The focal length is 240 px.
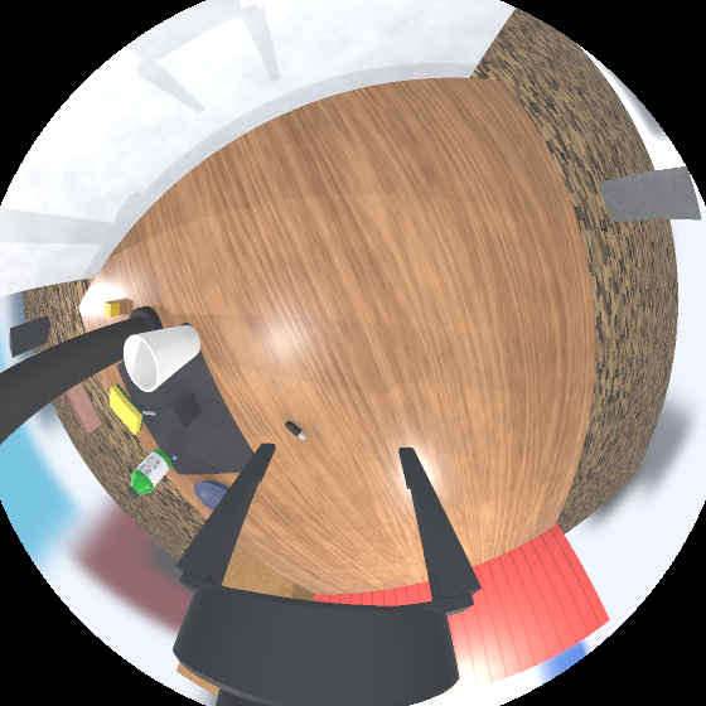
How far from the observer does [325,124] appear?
0.744ft

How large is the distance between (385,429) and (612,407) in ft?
8.33

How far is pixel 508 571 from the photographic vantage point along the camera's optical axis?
0.48 m

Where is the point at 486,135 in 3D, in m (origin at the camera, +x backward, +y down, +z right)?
(-0.218, -0.340, 0.208)

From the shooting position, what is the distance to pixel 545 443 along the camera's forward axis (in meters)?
0.38

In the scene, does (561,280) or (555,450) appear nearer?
(561,280)

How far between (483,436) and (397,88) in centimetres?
61.3

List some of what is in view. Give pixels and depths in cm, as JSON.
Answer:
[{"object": "sponge", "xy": [126, 409], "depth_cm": 35.1}, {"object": "cup", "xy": [165, 354], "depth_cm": 23.6}, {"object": "plug", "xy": [295, 430], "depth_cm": 35.5}, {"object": "bottle", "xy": [149, 473], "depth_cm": 34.3}, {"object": "bowl", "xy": [211, 492], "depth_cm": 43.1}, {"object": "block", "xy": [111, 308], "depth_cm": 28.7}]

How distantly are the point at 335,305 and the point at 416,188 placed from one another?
0.20 m

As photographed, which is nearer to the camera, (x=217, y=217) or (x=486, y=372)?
(x=217, y=217)

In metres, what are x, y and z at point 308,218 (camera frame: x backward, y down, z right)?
(-0.275, -0.176, -0.059)

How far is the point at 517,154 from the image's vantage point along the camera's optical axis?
0.728 feet

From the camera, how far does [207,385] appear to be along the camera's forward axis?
0.35m

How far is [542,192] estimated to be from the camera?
0.24 meters

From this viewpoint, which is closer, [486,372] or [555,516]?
[486,372]

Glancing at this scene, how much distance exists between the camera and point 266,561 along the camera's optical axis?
56.0cm

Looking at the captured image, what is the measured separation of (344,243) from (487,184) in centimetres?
23.5

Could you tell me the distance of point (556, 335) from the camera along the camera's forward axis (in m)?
0.31
